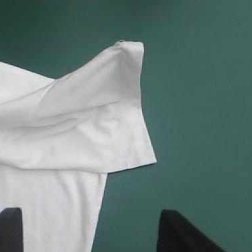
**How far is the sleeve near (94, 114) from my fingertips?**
roughly 29.1cm

